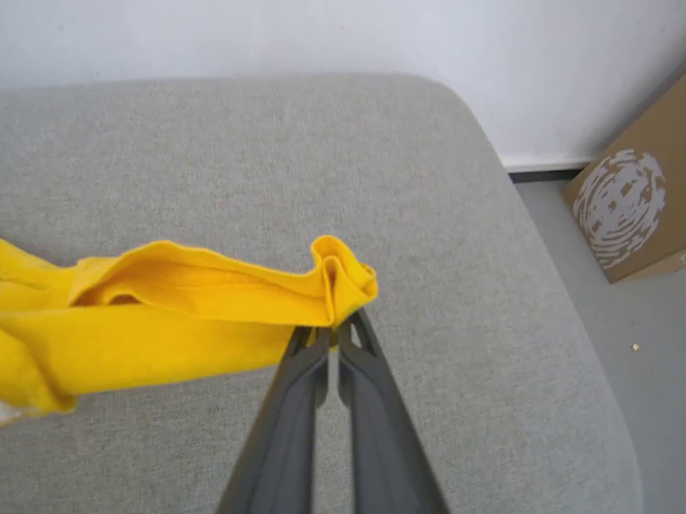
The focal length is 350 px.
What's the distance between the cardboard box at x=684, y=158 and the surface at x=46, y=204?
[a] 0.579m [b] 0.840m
b
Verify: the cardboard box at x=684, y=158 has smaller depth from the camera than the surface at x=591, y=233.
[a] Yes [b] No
a
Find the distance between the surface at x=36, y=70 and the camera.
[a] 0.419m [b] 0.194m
a
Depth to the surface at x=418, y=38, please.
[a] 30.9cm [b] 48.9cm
b
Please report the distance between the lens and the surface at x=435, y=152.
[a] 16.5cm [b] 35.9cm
b
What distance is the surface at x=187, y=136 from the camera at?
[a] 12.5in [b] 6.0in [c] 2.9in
a
